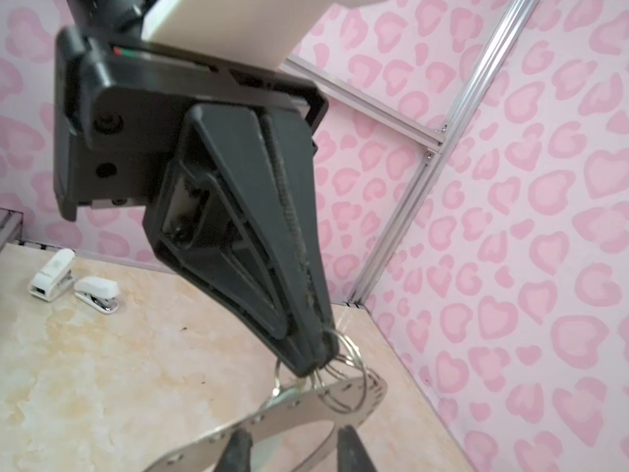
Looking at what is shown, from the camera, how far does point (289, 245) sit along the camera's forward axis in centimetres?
10.4

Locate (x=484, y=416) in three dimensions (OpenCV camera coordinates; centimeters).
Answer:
(28.4, 28.6, 59.8)

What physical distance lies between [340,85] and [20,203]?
584mm

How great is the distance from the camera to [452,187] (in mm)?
763

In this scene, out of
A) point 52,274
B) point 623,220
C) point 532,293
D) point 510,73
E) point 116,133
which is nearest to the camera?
point 116,133

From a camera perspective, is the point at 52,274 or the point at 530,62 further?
the point at 530,62

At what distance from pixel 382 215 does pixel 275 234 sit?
75.8cm

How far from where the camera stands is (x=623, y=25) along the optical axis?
57.2 centimetres

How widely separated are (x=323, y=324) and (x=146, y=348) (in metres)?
0.439

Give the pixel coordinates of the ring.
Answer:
[175,466]

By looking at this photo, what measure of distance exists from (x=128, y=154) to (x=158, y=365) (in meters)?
0.404

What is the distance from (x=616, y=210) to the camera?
523mm

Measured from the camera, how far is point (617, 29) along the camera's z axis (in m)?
0.578

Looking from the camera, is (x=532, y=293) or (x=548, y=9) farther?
(x=548, y=9)

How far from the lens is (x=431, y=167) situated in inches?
31.05

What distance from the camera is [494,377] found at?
60.1cm

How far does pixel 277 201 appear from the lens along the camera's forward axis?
0.349 feet

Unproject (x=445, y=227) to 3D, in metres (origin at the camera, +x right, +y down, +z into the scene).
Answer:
(0.272, -0.015, 0.755)
